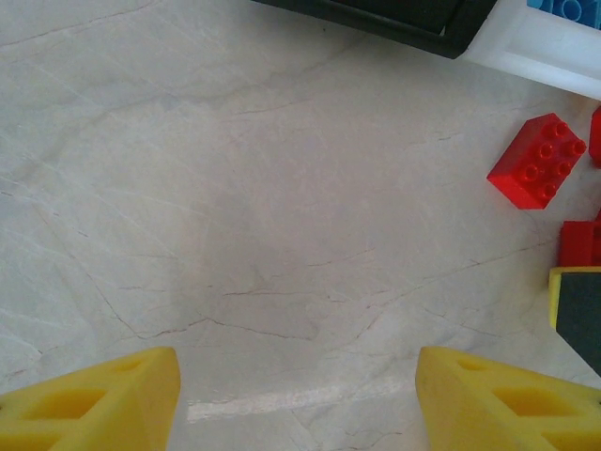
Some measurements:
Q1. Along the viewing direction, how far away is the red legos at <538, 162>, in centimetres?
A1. 21.2

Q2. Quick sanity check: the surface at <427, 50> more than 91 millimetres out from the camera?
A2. yes

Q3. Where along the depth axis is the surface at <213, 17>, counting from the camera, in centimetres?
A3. 19.3

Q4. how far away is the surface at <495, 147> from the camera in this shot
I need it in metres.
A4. 0.229

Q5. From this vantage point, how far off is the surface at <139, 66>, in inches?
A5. 7.4

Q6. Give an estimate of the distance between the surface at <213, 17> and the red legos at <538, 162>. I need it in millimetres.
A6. 199

